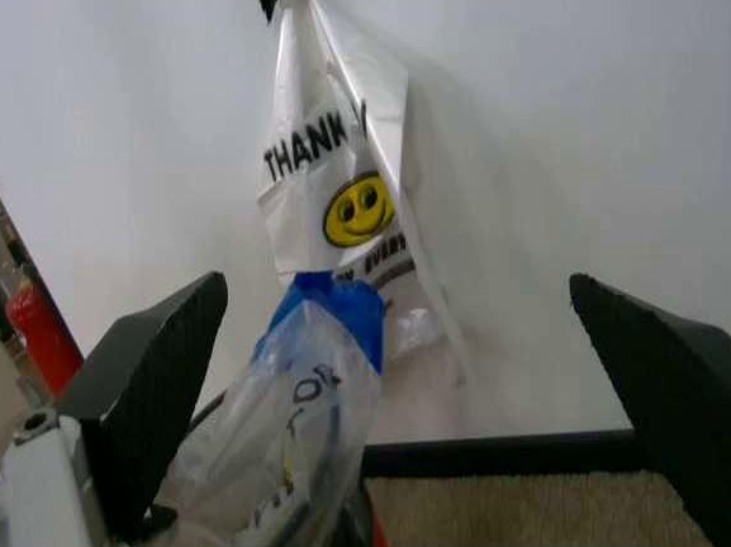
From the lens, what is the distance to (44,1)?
61.4 cm

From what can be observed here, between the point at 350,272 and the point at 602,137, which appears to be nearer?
the point at 602,137

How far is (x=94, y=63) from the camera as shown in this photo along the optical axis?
622mm

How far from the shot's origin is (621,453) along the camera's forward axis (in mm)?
529

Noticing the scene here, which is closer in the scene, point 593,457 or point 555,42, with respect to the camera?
point 555,42

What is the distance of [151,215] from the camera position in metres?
0.689

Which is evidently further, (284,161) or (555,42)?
(284,161)

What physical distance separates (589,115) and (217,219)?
20.14 inches

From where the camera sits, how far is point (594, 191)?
17.52 inches

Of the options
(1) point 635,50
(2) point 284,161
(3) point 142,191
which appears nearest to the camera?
(1) point 635,50

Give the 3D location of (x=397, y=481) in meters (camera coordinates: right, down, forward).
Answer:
(0.051, 0.255, 0.672)

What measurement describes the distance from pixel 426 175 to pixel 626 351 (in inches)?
16.23

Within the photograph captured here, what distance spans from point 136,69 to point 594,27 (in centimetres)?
59.6

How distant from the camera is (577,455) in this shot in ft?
1.807

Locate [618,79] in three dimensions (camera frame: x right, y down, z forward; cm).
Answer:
(24.6, -14.2, 40.5)

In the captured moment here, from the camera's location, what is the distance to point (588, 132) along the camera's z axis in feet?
1.405

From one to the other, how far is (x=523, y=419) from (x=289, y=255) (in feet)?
1.188

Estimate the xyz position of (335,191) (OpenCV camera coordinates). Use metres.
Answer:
(-0.039, -0.077, 0.517)

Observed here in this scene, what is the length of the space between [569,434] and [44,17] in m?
0.904

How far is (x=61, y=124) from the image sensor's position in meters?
0.694

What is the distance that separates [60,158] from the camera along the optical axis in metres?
0.727

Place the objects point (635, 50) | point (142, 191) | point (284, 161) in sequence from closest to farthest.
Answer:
point (635, 50) → point (284, 161) → point (142, 191)

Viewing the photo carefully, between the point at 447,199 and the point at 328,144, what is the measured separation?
0.504 ft
